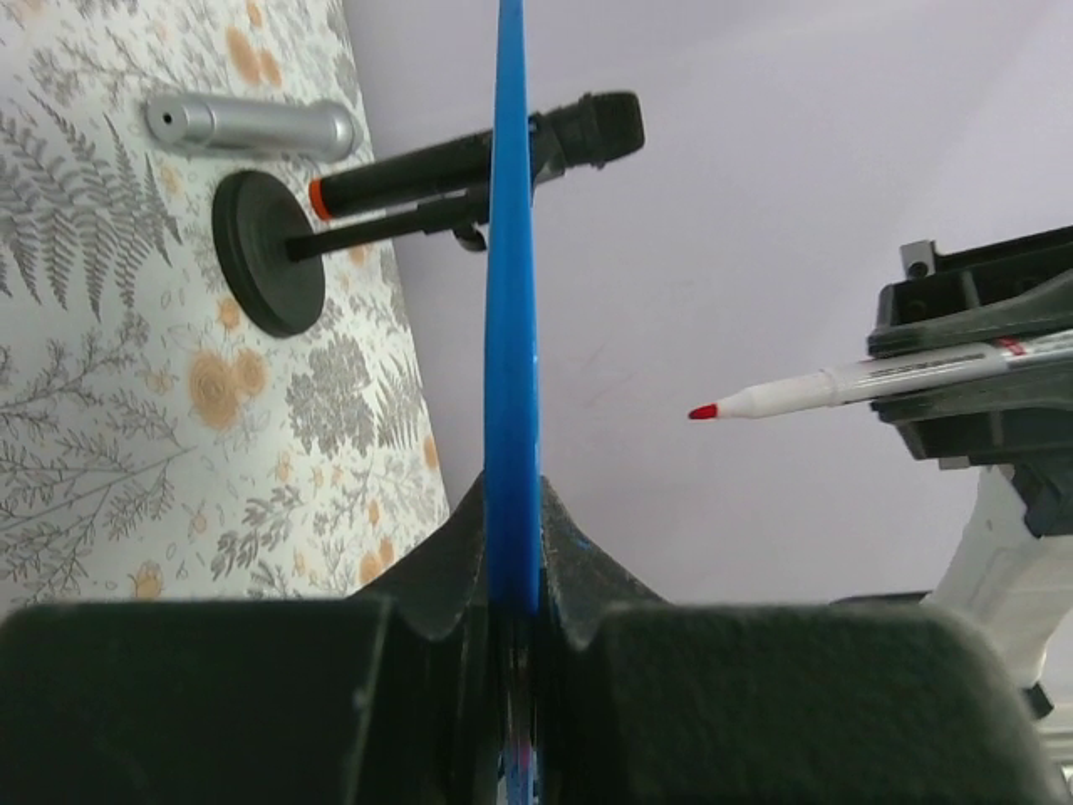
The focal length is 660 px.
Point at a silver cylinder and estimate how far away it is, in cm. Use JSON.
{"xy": [319, 129], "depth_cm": 49.5}
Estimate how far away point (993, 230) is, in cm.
67.6
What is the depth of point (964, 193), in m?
0.67
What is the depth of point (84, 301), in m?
0.30
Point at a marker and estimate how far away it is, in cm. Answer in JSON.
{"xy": [951, 364], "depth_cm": 16.0}
